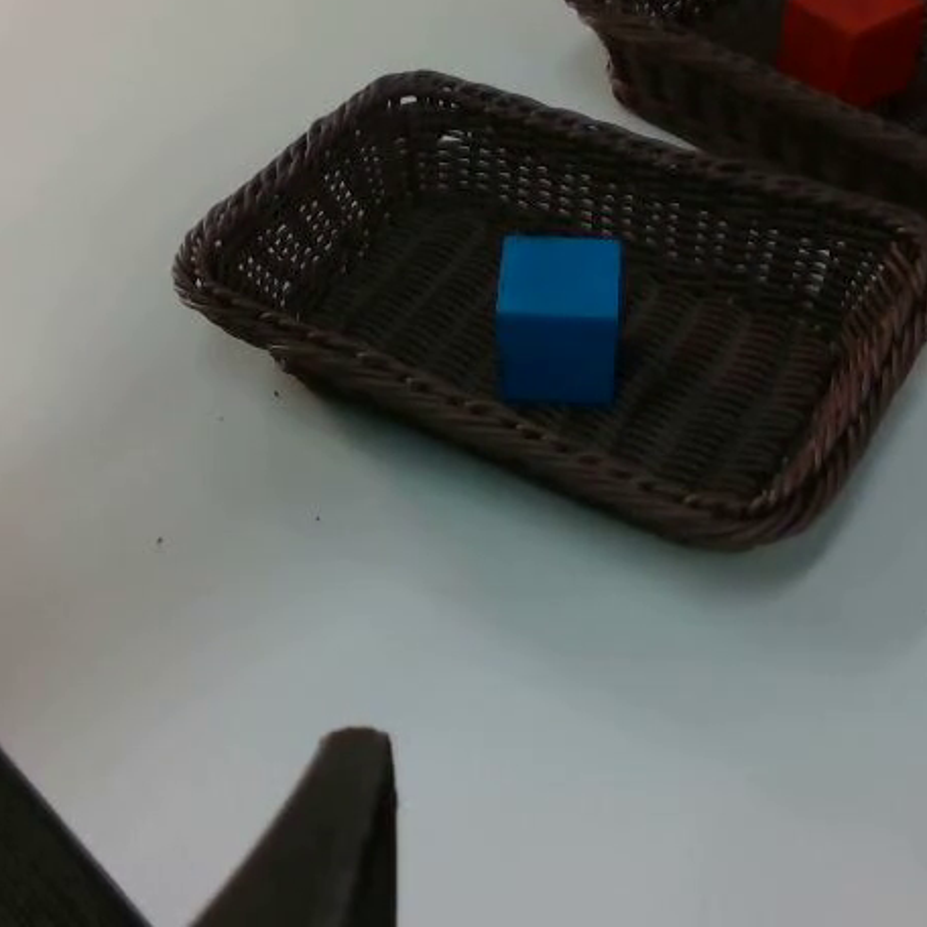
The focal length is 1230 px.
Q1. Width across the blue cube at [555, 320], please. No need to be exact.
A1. 49mm

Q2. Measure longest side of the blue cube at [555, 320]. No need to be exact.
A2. 69mm

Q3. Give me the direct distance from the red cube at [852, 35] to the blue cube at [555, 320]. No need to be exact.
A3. 243mm

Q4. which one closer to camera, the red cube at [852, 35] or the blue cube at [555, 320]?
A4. the blue cube

